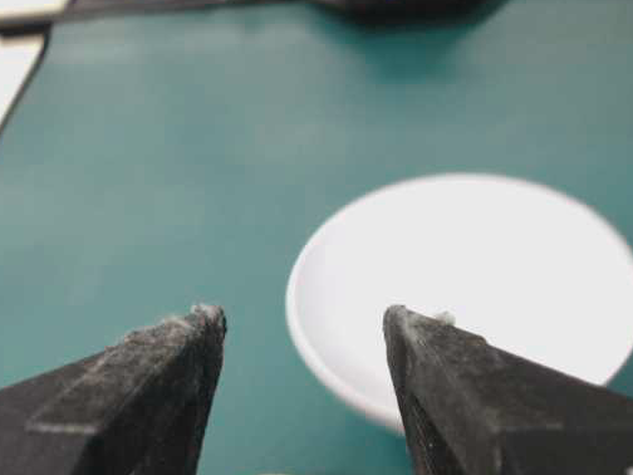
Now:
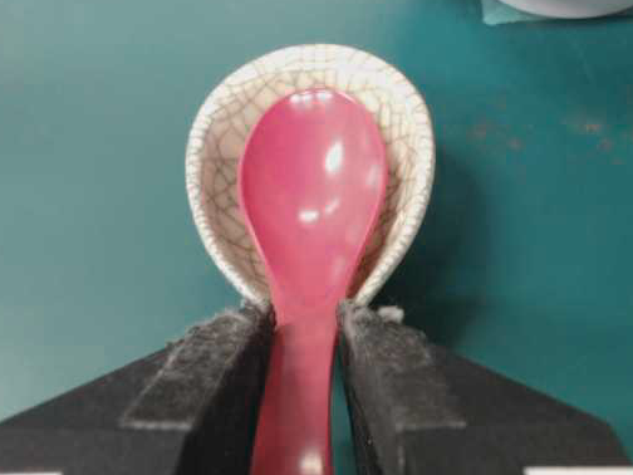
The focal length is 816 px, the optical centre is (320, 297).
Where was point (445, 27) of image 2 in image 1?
[371, 435]
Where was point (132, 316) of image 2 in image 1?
out of view
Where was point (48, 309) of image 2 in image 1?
out of view
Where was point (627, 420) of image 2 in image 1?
out of view
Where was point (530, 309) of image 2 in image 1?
out of view
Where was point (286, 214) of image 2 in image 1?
out of view
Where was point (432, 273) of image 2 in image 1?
out of view
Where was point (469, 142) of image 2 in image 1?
out of view
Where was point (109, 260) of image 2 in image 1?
out of view
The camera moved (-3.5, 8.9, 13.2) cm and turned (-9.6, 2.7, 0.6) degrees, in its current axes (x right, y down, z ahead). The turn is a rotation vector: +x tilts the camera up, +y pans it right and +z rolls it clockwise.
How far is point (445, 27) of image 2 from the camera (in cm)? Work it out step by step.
In image 1: (371, 435)
Lens distortion: small
Corrected for the turn = (371, 435) rotated by (9.6, -2.7, -0.6) degrees = (333, 297)
Parallax in y = 297 - 27 = 270 px
Pixels from centre = 297 - 297 = 0 px
Depth = (focal length * move down - pixels from centre * move ahead) / parallax = (816 * 8.9 - 0 * 13.2) / 270 = (7262.4 - 0) / 270 = 7262.4 / 270 = 26.9 cm
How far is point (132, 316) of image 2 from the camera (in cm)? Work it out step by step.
In image 1: out of view, so can't triangulate
Estimated depth: about 21.8 cm
